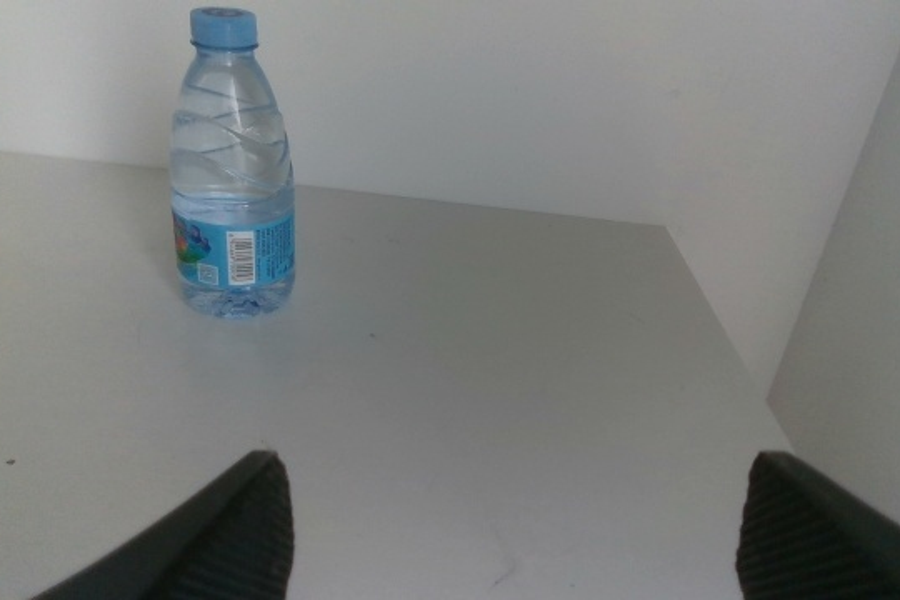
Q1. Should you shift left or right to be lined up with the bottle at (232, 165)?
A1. left

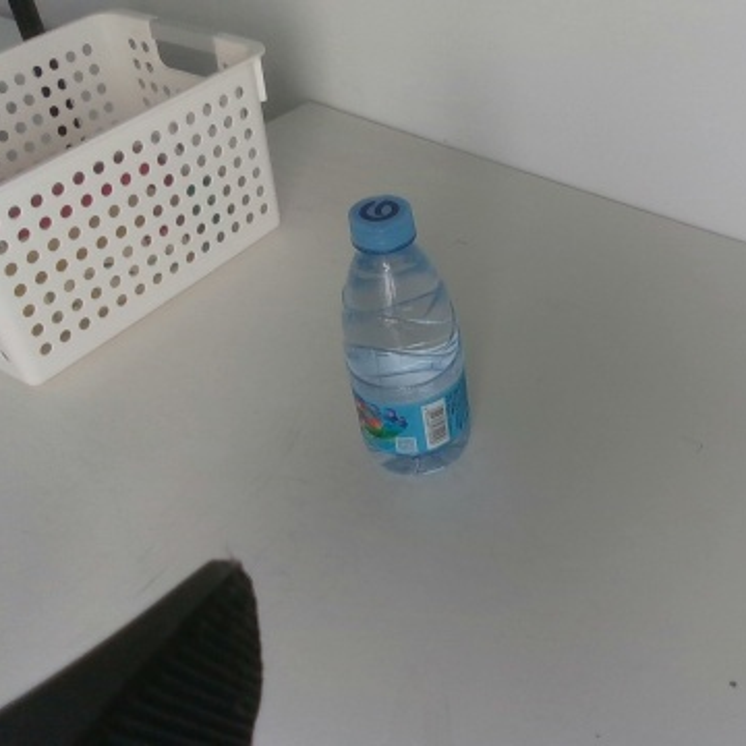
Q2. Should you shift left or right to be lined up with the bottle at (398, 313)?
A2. left

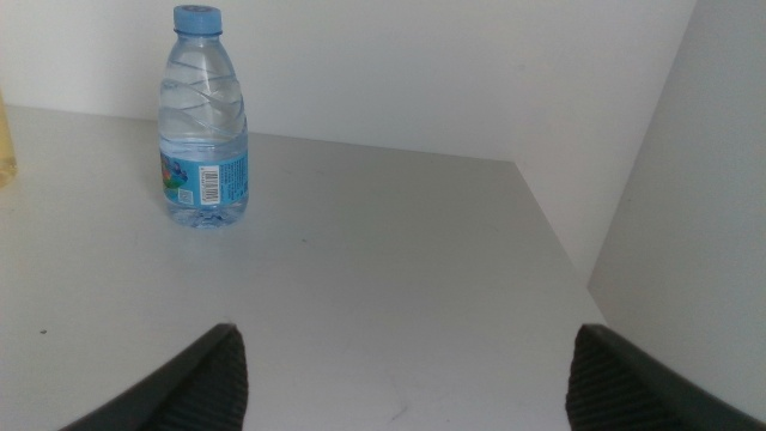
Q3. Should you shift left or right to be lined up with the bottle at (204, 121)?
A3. left

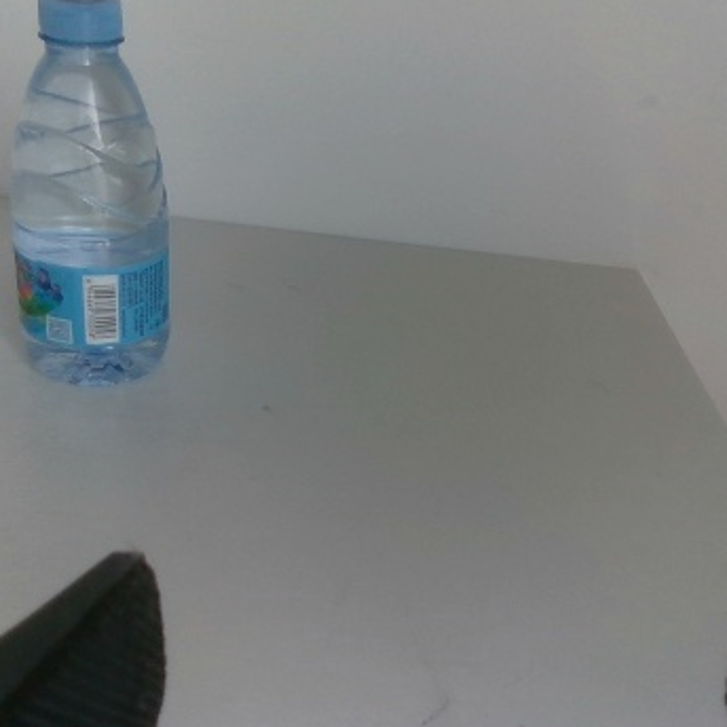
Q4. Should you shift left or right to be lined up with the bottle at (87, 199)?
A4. left

